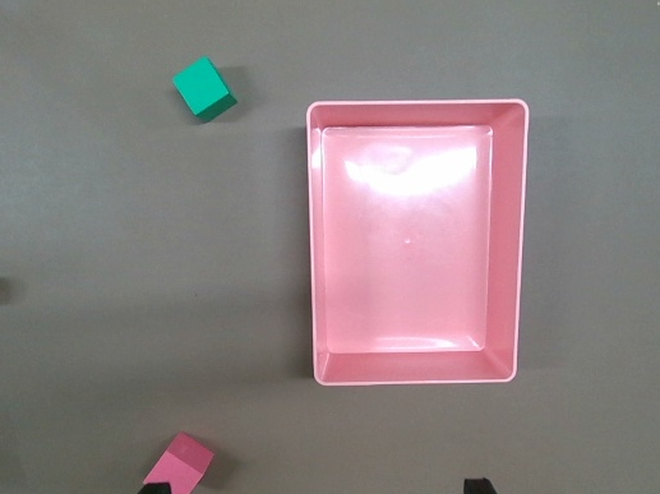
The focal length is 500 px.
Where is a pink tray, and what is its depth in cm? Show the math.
Position in the image: (418, 180)
Endpoints: (417, 101), (421, 382)
Apparent span = sqrt((421 - 417)**2 + (382 - 101)**2) = 281 px
True span ~ 32.6 cm
Depth = focal length * true span / apparent span = 500 * 32.6 / 281 = 58.0 cm
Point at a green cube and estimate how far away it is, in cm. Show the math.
Position in the image: (202, 87)
Endpoints: (187, 101), (221, 79)
Apparent span = sqrt((221 - 187)**2 + (101 - 79)**2) = 40 px
True span ~ 4.8 cm
Depth = focal length * true span / apparent span = 500 * 4.8 / 40 = 60.0 cm
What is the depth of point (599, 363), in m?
0.69
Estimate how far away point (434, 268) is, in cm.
66.1
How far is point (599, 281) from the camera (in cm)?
66.6
